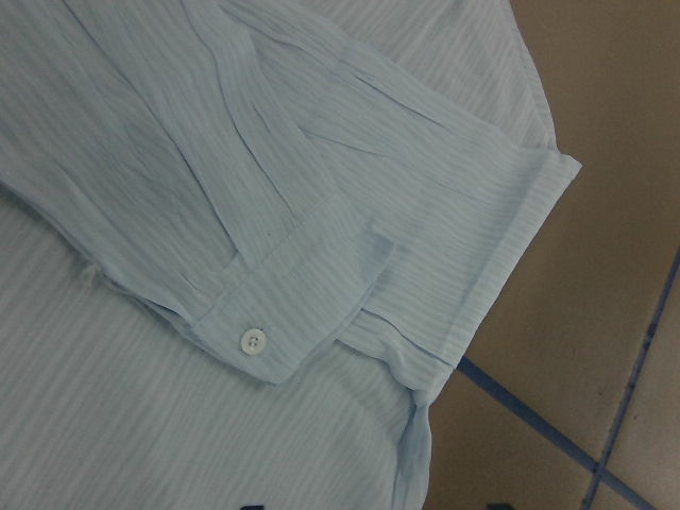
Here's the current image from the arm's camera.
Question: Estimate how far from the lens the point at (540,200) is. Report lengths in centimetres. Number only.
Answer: 32.8

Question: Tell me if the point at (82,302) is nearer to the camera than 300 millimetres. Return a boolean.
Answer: true

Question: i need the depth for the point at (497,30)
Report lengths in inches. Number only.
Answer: 13.0

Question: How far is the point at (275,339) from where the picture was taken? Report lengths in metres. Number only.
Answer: 0.240

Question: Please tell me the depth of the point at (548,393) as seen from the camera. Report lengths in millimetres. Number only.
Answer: 358

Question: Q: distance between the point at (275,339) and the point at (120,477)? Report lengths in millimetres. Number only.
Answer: 88

